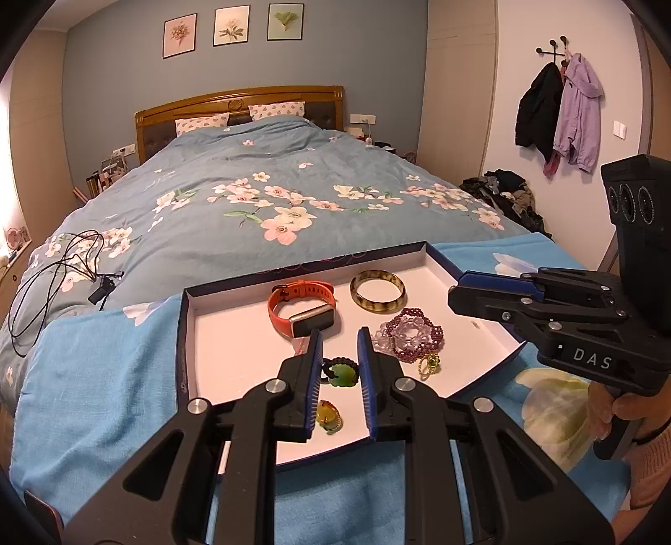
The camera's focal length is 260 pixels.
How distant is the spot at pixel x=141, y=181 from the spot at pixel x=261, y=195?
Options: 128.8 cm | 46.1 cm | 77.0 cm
77.0 cm
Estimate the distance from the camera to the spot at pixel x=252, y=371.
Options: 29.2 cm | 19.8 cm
19.8 cm
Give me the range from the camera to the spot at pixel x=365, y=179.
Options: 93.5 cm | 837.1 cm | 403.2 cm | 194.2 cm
93.5 cm
